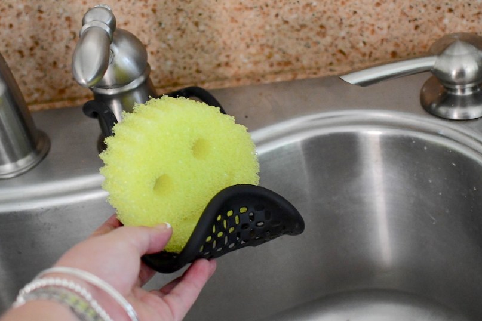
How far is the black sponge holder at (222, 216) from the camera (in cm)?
41.6
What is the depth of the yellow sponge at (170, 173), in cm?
43.6
